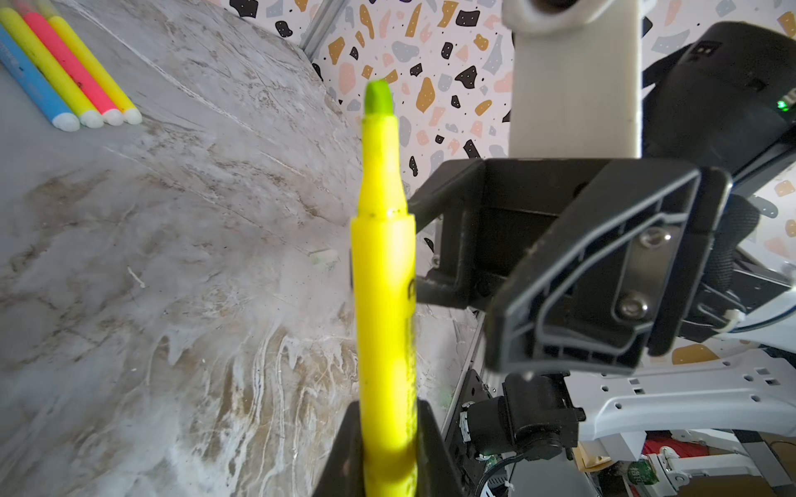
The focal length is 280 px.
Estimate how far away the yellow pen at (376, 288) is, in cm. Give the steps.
True size ≈ 1.3 cm
Edge pixels: (353, 288), (414, 288)
Apparent size = 414 − 353 = 61 px
Distance from the camera = focal length × true size ÷ apparent size = 280 × 1.3 ÷ 61 = 6.0 cm
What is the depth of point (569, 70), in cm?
10.5
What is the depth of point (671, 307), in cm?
10.0
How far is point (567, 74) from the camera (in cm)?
10.6
